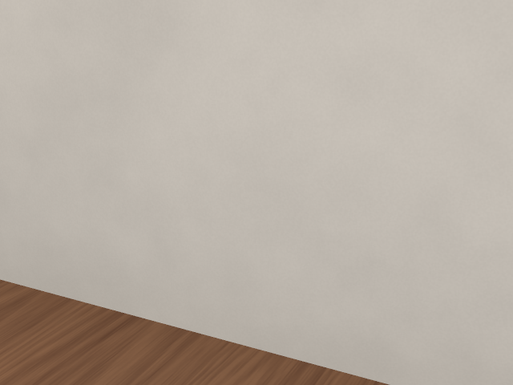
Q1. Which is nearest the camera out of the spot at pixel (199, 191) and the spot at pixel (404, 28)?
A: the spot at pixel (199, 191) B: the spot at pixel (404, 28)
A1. B

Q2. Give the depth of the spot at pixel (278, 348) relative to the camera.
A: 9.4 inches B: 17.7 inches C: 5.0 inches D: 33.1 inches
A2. A

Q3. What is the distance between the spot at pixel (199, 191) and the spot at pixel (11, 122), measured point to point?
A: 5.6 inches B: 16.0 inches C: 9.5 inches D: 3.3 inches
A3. D

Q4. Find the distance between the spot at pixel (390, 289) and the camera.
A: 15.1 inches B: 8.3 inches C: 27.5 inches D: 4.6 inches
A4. B

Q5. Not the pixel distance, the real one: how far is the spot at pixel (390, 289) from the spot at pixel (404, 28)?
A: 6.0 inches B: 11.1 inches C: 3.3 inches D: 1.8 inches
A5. C

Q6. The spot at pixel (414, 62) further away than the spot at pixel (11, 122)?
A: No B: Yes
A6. A

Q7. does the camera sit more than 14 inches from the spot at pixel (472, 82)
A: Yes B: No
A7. B

